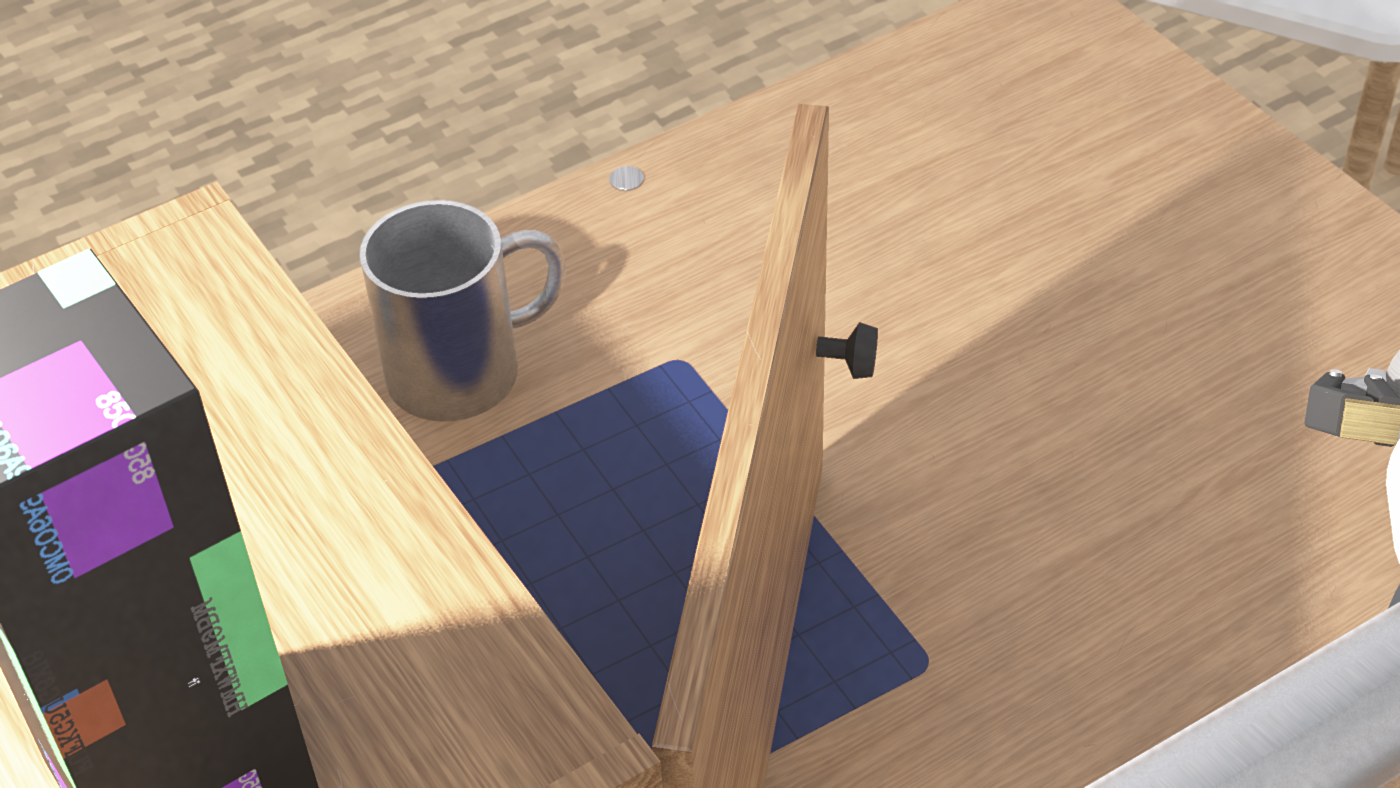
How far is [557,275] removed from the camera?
1.17 metres

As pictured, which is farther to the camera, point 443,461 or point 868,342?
point 443,461

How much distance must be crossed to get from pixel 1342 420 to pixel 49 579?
0.48 meters

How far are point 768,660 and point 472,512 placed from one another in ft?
0.77

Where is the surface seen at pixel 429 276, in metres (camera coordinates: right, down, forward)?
(-0.151, -0.066, 1.184)

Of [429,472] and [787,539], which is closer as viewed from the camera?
[429,472]

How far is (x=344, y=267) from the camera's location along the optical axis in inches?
91.02

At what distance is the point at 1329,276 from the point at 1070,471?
22.0cm

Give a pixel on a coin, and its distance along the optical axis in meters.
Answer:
(626,178), 1.298 meters

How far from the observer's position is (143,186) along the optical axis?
241.3 cm

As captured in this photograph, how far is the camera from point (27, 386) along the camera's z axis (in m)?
0.56

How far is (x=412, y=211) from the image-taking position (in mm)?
1147

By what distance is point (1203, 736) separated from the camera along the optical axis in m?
0.56

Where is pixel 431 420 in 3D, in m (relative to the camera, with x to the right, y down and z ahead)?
(-0.148, 0.015, 1.169)

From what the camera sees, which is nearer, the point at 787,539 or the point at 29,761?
the point at 29,761

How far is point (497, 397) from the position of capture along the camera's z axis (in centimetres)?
117.3

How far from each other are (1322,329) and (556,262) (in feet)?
1.42

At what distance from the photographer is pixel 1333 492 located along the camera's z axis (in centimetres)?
111.5
